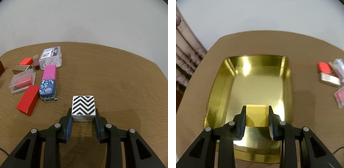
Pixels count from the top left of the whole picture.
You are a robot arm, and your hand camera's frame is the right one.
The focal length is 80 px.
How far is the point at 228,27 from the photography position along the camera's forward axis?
38.2 centimetres

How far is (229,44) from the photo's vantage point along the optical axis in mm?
339

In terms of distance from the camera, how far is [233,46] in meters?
0.32

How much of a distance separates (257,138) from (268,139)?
0.083ft

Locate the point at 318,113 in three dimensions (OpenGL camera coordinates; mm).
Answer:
(148, -71, -152)

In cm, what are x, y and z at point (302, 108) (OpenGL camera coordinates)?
(10.4, -5.8, -16.6)

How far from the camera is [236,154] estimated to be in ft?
0.42

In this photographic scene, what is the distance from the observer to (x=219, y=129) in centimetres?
6.7

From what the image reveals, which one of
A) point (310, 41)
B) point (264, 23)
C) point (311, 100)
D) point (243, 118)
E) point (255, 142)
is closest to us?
point (243, 118)

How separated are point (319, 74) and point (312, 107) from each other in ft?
0.37

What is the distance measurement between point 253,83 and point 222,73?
87mm

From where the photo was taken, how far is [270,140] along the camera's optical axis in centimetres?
14.1

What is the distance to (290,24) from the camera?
323 millimetres

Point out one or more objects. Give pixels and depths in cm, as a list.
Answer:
- yellow block [257, 115]: 10.0 cm
- open gold tin tray [216, 90]: 17.3 cm

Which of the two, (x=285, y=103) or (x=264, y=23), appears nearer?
(x=285, y=103)

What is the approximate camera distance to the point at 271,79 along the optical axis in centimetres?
20.4

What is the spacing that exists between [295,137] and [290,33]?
1.470 ft

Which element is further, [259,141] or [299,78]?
[299,78]
